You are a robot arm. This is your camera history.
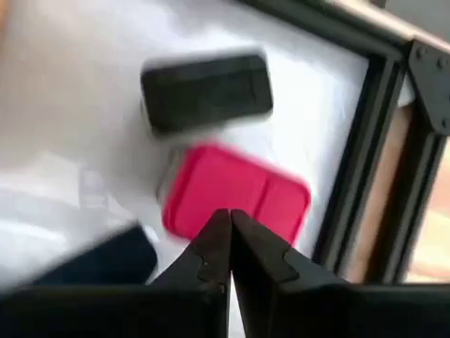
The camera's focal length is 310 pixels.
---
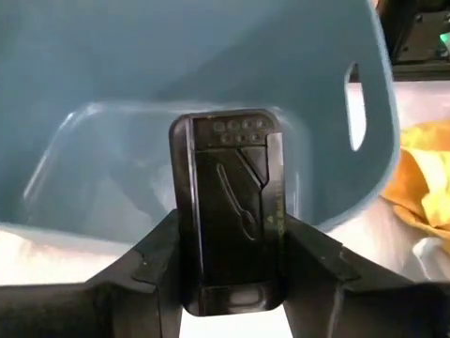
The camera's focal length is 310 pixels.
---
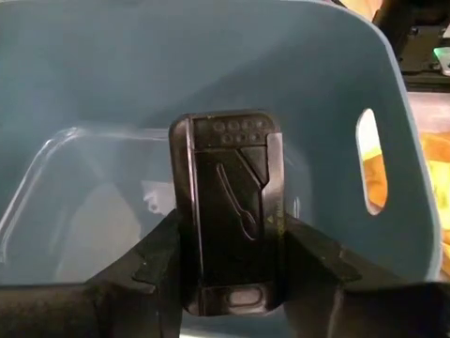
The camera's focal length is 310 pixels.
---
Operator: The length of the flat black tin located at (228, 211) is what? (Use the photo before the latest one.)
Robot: 54 millimeters.
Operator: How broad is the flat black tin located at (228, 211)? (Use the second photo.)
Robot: About 28 millimeters, judging by the image.
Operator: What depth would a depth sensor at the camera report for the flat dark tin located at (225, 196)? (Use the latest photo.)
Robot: The depth is 82 millimeters.
